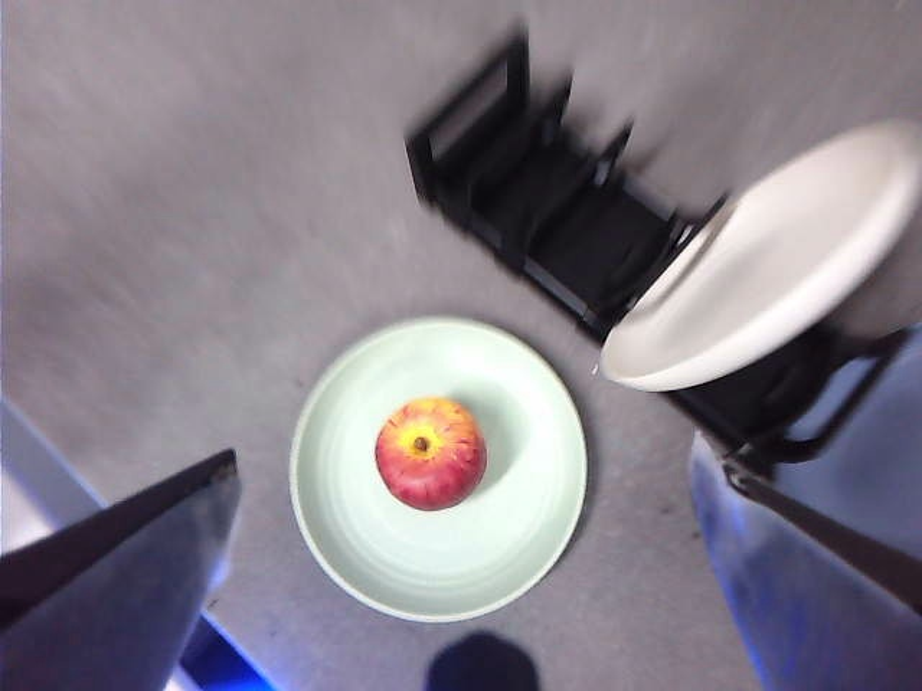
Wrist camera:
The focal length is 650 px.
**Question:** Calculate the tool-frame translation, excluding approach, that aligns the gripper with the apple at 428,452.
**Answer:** Left by 1.0 in, down by 5.2 in

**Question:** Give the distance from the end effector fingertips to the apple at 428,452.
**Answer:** 10.4 in

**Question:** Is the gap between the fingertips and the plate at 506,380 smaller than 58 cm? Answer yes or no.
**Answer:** Yes

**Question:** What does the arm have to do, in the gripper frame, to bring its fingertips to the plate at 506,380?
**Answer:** Right by 1.0 in, down by 4.7 in, forward by 12.1 in

